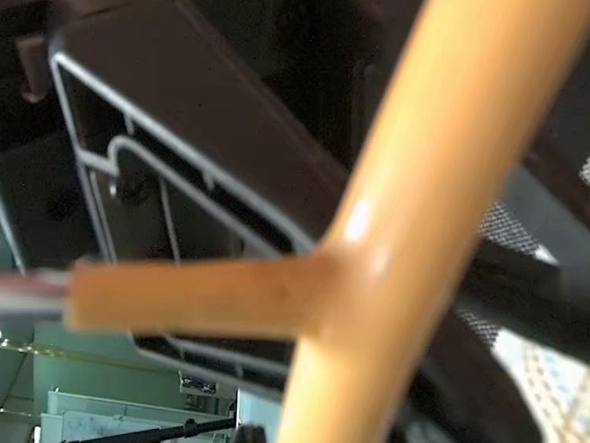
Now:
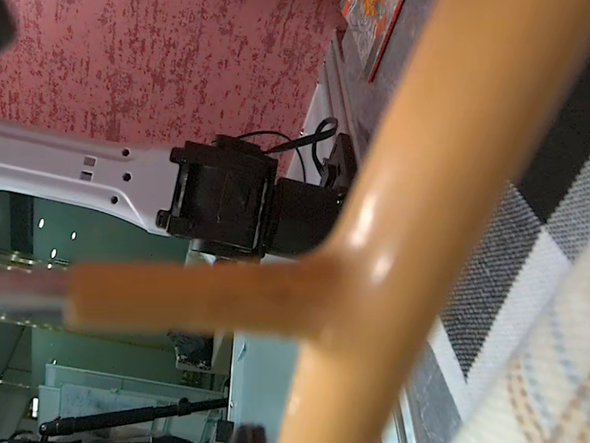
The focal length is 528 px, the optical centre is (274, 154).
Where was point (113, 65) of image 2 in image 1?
hidden
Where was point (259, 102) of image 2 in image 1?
hidden
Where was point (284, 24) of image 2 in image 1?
hidden
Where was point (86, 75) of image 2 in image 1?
hidden
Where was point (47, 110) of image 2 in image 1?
hidden
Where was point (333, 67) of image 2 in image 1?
hidden
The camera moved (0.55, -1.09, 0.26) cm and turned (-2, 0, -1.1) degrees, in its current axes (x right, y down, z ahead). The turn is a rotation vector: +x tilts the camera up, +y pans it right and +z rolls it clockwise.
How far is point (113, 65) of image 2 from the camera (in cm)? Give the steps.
Same point in image 1: hidden, so can't triangulate
Estimated depth ≈ 72.5 cm
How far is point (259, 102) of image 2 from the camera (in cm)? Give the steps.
Same point in image 1: hidden, so can't triangulate
Estimated depth ≈ 75.4 cm
